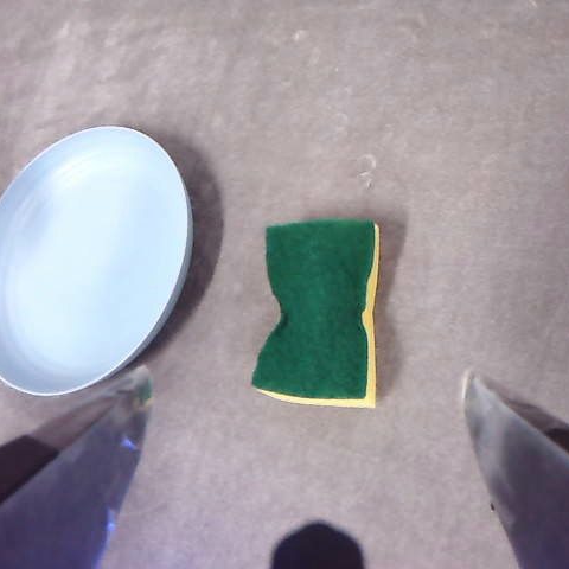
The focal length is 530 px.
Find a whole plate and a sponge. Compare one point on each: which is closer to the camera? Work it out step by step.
Whole plate: at (82, 260), depth ≈ 40.4 cm
Sponge: at (317, 360), depth ≈ 28.6 cm
Comparison: 28.6 < 40.4
Closer to the camera: sponge
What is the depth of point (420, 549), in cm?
6.3
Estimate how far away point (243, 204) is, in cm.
37.0
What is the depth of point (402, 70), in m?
0.35
